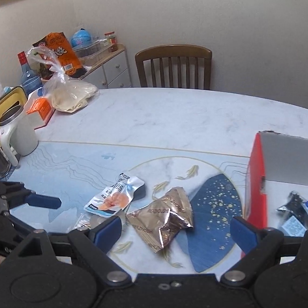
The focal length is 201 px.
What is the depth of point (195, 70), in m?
1.135
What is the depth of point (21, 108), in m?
0.411
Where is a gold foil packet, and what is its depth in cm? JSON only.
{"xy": [163, 214], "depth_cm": 30.0}
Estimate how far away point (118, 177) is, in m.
0.403
